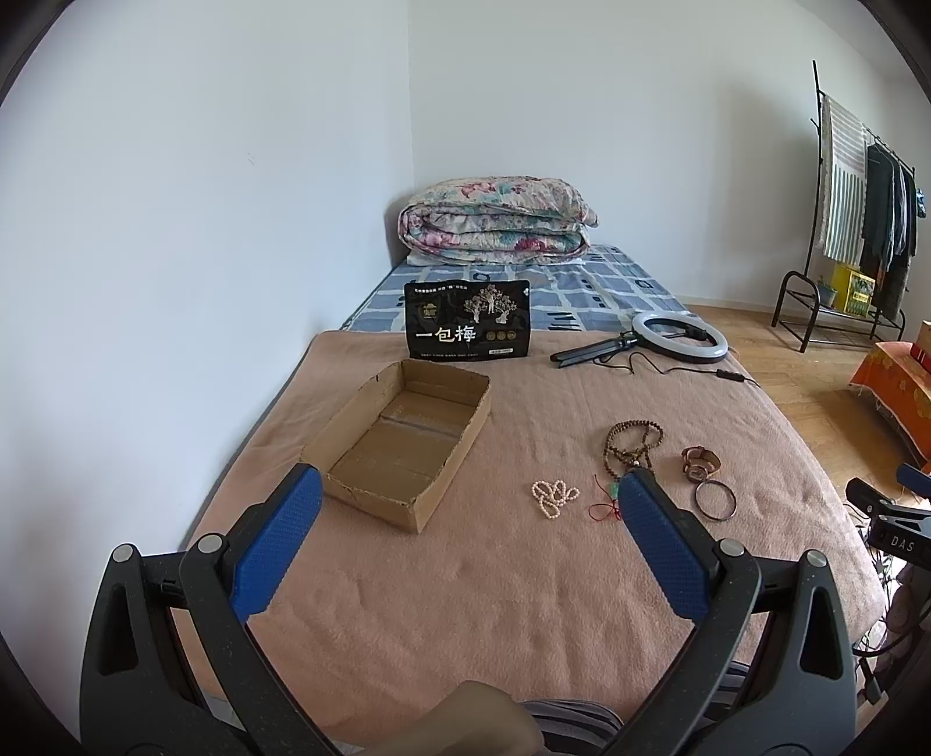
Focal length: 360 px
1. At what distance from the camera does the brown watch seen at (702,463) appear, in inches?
16.9
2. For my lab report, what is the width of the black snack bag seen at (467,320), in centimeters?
15.4
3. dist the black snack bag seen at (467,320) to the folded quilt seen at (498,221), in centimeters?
73.7
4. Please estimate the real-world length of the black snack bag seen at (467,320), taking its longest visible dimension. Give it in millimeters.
237
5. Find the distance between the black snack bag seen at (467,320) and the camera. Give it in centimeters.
67.1
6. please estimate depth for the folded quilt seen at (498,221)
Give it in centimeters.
124.5
